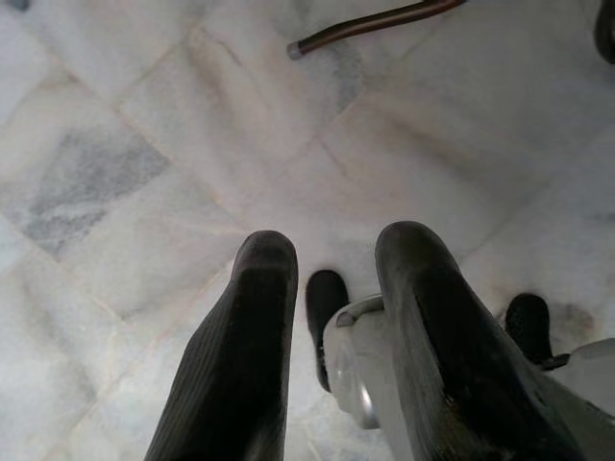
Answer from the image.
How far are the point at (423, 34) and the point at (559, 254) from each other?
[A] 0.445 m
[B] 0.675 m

[A]

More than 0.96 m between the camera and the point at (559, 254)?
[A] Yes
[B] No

[B]

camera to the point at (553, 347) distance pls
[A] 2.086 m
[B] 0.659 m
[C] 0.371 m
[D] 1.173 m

[B]

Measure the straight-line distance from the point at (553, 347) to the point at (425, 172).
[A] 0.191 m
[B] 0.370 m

[B]

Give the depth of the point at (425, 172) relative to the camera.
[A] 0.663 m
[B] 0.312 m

[A]

